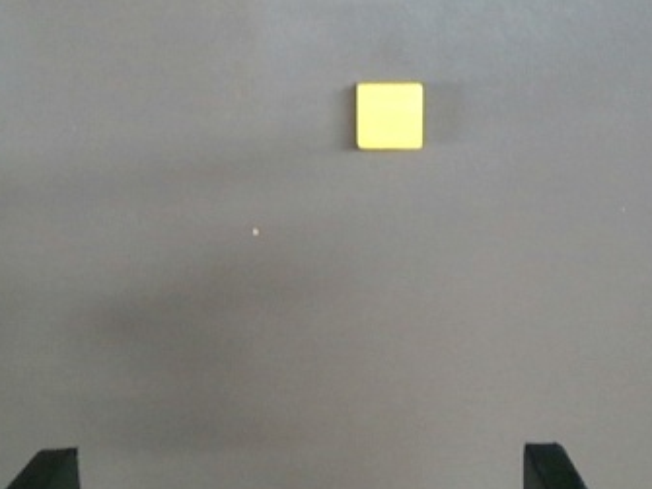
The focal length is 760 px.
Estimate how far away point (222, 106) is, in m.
0.620
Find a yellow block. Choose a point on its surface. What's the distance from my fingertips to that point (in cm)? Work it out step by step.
Where the fingertips would meet: pixel (303, 460), depth ≈ 16.4 cm
Yellow block: pixel (390, 106), depth ≈ 57.4 cm
Forward = object depth - fingertip depth = 57.4 - 16.4 = 41.0 cm
Right of the fingertips ≈ 3.9 cm
Down from the fingertips ≈ -12.1 cm
Distance = √(forward² + right² + down²) = √(41.0² + 3.9² + (-12.1)²) = 42.9 cm
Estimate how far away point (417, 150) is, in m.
0.627
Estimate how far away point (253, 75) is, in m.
0.616
